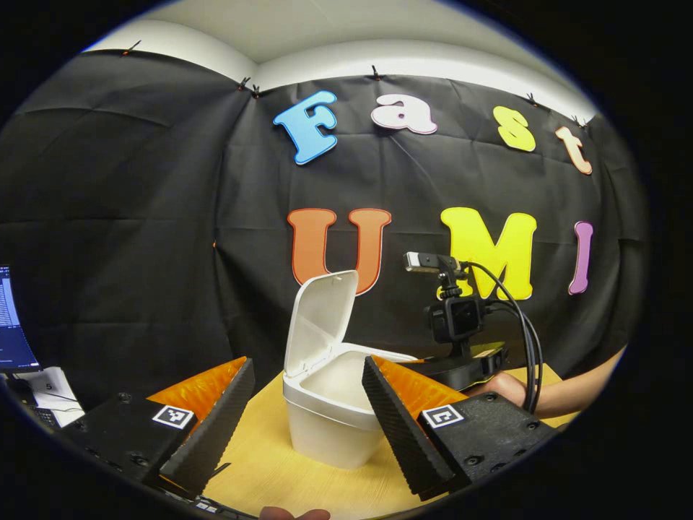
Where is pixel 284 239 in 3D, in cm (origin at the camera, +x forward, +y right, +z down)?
(68.5, -19.0, -7.3)

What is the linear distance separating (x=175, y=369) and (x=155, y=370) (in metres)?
0.069

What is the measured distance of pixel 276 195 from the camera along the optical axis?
689 millimetres

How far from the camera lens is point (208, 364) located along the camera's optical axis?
591 millimetres

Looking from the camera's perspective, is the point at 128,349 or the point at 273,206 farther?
the point at 273,206

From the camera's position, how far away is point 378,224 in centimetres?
64.2

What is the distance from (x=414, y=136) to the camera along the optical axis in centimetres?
61.9

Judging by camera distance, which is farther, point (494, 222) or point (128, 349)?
point (494, 222)

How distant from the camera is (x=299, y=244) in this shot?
2.220 ft

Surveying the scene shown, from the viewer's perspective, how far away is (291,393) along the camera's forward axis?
0.265 meters

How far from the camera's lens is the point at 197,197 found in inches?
22.92

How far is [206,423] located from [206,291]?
682 millimetres

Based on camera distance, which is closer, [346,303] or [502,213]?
[346,303]

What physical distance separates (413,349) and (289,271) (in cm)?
46.6

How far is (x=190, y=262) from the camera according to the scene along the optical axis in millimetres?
570

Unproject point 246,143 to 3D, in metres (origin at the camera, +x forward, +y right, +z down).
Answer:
(0.683, -0.346, -0.489)

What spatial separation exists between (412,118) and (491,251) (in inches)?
21.16
